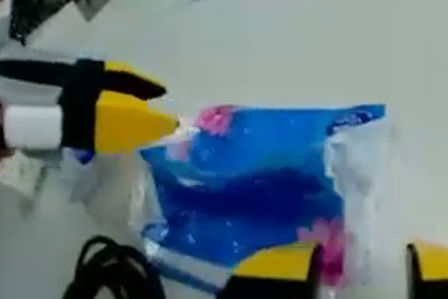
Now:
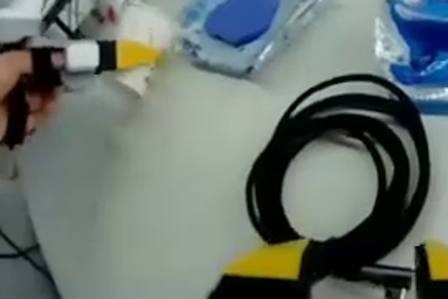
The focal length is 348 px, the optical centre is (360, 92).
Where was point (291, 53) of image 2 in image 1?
[113, 180]
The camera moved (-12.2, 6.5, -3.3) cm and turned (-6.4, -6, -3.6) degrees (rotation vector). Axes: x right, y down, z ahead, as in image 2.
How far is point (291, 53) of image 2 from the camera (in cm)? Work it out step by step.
In image 1: (113, 180)
Lens distortion: too large to triangulate
Estimated depth: about 28.2 cm
